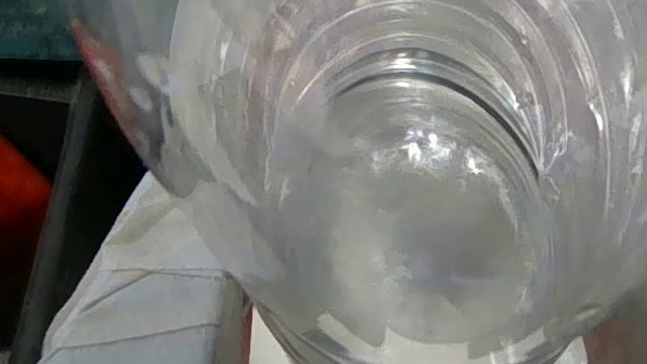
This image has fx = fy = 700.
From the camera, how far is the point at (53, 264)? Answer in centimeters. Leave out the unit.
15

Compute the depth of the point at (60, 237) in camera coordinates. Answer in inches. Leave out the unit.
6

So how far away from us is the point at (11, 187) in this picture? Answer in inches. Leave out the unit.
7

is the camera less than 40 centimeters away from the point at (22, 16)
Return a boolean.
True

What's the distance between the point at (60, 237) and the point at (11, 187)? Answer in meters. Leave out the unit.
0.03

